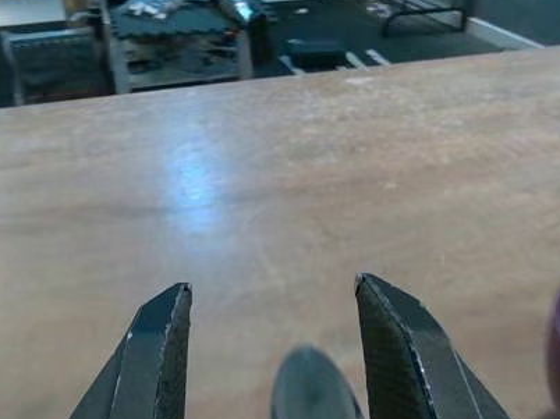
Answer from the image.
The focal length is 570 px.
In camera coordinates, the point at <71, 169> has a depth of 45 centimeters.
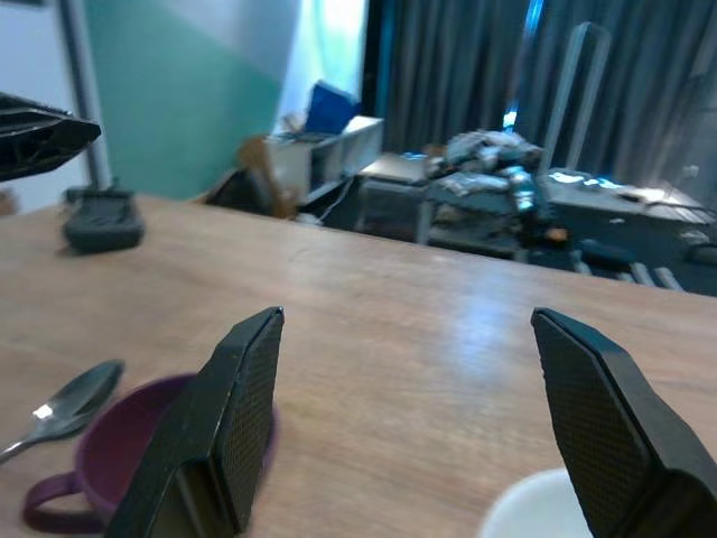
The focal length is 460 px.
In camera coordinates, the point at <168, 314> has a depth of 42 centimeters.
